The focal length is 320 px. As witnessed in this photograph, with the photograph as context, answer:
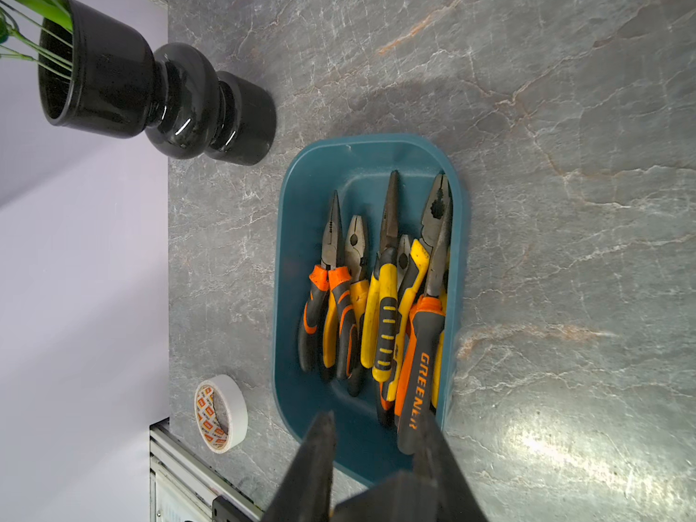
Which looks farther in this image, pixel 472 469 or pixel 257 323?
pixel 257 323

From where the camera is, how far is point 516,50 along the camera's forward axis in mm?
223

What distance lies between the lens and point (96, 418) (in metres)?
0.55

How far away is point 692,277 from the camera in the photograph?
0.572 feet

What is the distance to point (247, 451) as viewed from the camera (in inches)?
17.40

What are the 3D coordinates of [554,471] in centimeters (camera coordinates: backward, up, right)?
(-22.4, -14.3, 15.1)

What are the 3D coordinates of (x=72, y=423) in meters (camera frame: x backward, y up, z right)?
(-0.527, -0.234, -0.425)

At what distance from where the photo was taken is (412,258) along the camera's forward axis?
0.816ft

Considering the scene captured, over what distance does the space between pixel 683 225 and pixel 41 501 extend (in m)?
0.82

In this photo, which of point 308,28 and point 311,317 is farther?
point 308,28

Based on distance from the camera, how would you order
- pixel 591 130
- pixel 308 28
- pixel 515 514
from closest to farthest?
pixel 591 130 → pixel 515 514 → pixel 308 28

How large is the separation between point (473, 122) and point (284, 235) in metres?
0.18

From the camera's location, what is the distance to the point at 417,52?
0.883ft

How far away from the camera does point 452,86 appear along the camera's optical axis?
0.25 metres

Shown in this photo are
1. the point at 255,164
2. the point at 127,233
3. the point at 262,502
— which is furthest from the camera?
the point at 127,233

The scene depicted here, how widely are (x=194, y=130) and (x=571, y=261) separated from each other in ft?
1.12

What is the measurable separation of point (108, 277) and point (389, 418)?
494 mm

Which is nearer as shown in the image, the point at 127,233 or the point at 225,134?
the point at 225,134

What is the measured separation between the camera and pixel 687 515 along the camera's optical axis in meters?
0.18

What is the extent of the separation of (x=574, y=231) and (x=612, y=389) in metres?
0.10

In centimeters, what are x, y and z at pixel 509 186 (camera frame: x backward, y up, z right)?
(-23.1, 5.3, 12.3)

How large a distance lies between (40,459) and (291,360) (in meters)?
0.48

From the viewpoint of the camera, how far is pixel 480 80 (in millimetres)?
239
